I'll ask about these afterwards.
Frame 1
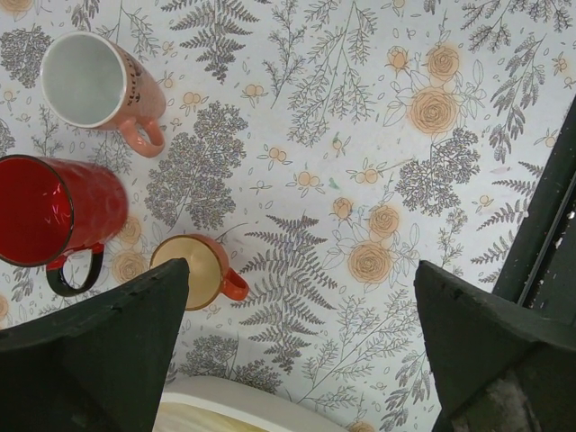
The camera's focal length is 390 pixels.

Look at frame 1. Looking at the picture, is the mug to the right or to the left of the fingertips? left
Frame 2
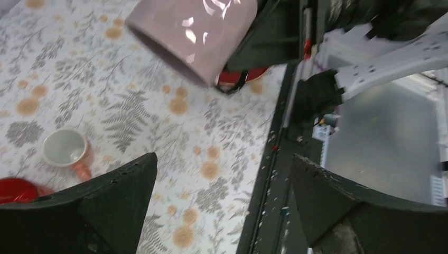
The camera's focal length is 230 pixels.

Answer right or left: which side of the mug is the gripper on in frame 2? right
